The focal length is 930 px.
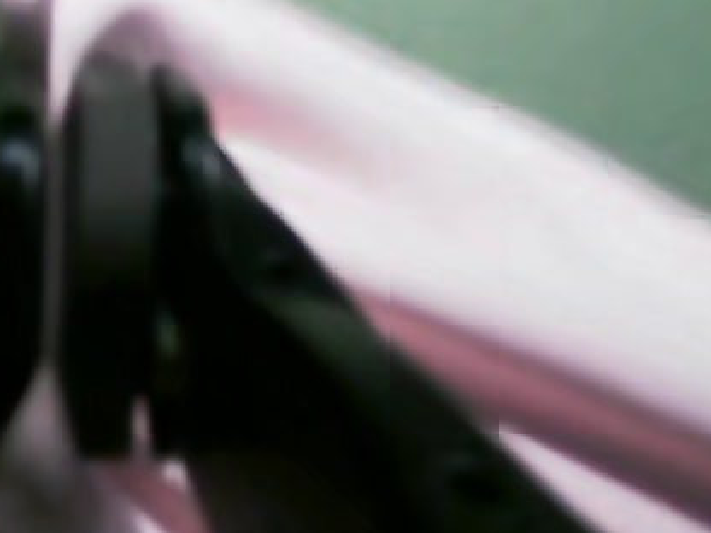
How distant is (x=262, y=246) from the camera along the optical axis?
0.303 feet

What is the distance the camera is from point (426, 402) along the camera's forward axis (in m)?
0.076

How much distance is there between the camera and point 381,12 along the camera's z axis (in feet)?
0.730

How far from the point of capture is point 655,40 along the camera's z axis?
0.252 metres

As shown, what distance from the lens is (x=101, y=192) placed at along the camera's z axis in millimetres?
98

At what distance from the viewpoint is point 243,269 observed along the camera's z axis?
88 millimetres

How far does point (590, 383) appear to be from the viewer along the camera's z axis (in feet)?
0.661

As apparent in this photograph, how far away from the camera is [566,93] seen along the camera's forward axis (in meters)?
0.237

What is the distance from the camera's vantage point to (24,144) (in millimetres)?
99
